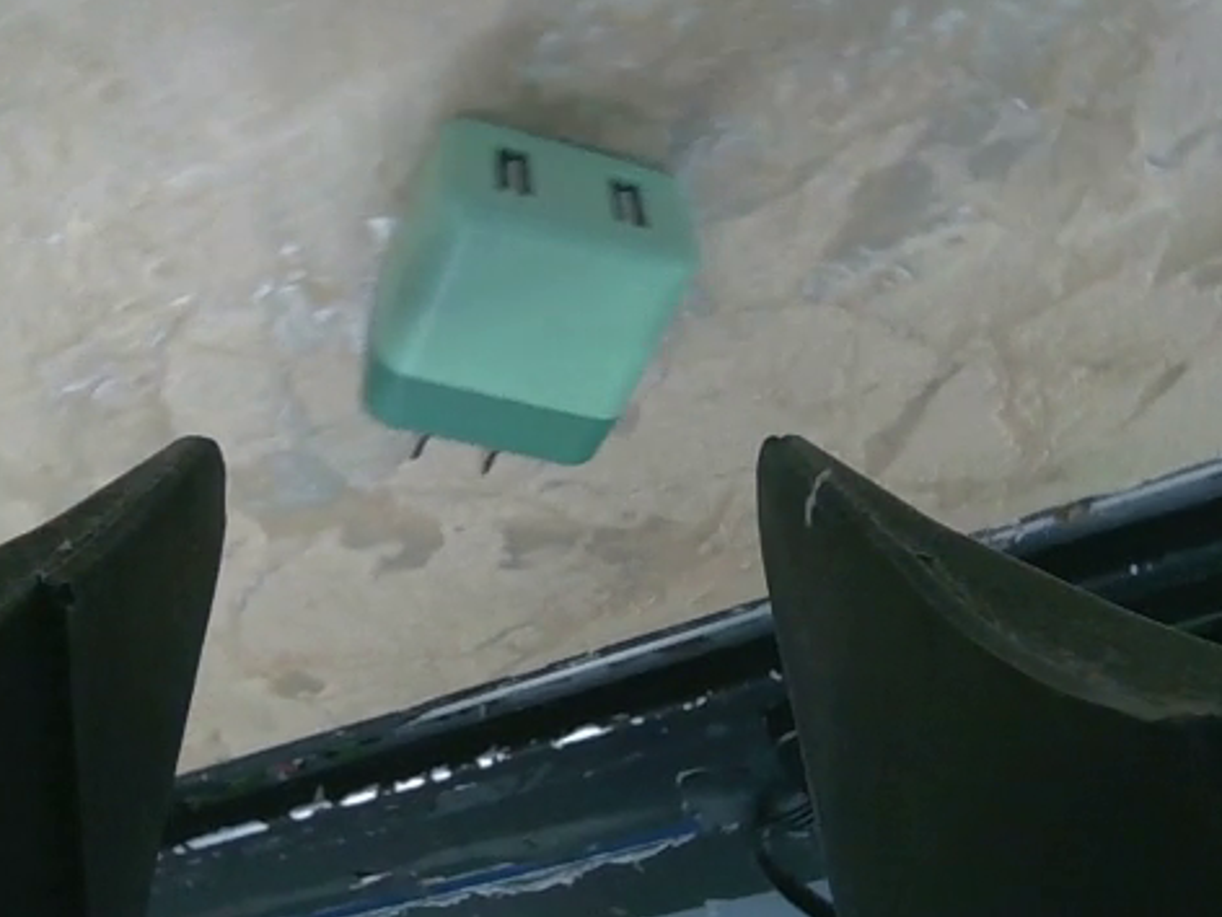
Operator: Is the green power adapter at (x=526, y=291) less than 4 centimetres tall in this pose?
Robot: Yes.
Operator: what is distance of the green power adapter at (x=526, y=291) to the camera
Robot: About 16.2 centimetres.
